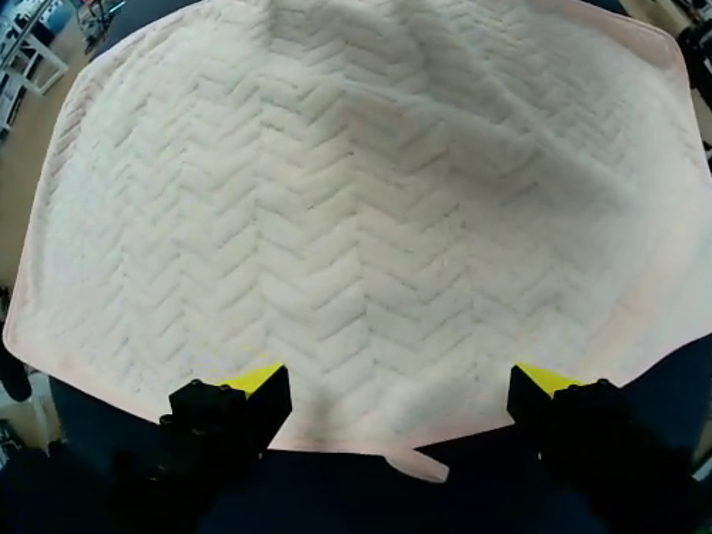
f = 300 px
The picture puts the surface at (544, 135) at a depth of 143 millimetres.
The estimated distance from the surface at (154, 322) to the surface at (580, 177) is 269 millimetres.
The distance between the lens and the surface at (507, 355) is 138 millimetres.
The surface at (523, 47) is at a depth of 147 millimetres.
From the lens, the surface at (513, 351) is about 138 millimetres away.
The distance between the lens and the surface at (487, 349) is 139 millimetres.
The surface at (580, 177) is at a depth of 141 millimetres.
